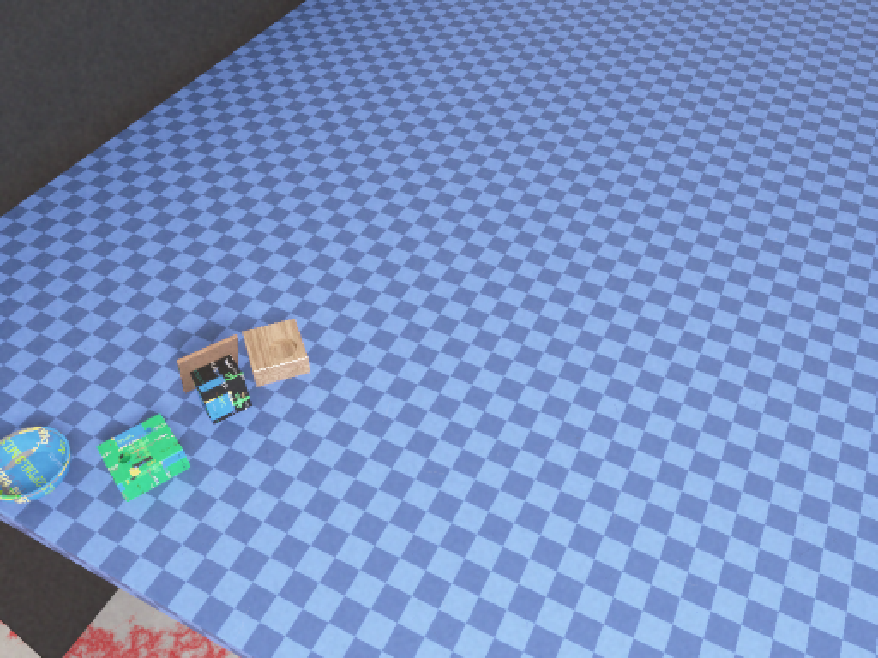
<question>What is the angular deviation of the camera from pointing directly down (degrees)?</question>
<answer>42°</answer>
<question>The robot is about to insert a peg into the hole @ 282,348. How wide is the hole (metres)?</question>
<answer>0.03m</answer>
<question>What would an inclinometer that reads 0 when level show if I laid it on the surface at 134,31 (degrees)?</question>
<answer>90°</answer>
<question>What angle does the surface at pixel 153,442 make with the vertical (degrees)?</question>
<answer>89°</answer>
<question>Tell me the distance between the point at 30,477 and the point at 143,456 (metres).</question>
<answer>0.12m</answer>
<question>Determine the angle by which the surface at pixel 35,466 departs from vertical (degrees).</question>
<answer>90°</answer>
